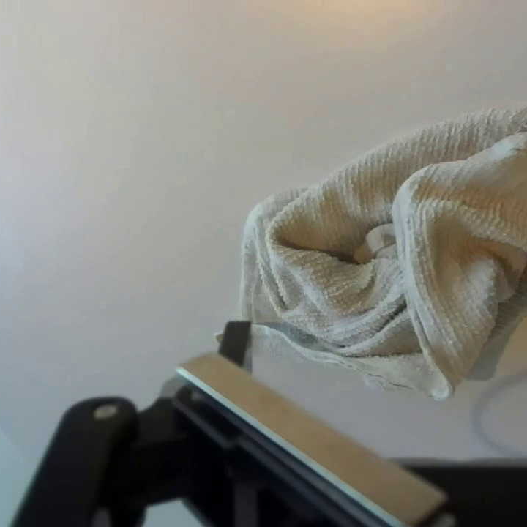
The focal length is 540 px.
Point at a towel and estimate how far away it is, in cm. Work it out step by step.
Position in the image: (402, 255)
Endpoints: (380, 147), (476, 357)
Size in pixels = √((476 - 380)² + (357 - 147)²) = 231 px
Physical size ≈ 15.3 cm
Distance from the camera = focal length × physical size / size in pixels = 540 × 15.3 / 231 = 35.8 cm
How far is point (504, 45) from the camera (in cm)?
32.9
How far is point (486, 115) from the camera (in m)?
0.338
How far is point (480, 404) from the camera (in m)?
0.436
